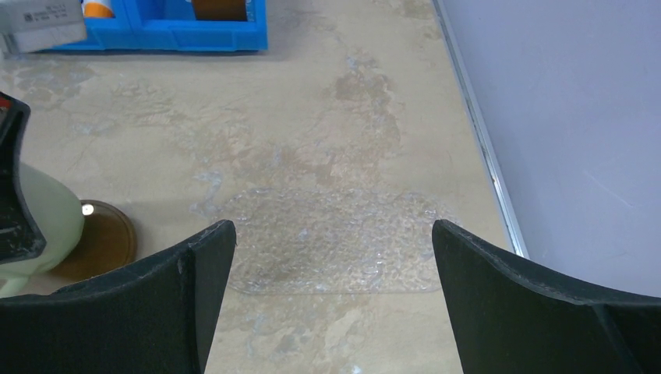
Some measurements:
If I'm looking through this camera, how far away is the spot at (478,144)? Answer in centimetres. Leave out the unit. 46.1
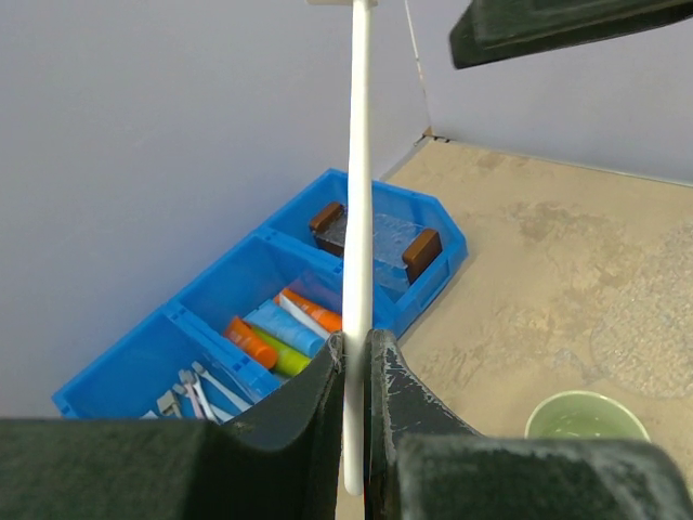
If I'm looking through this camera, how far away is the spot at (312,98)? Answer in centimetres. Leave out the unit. 71.5
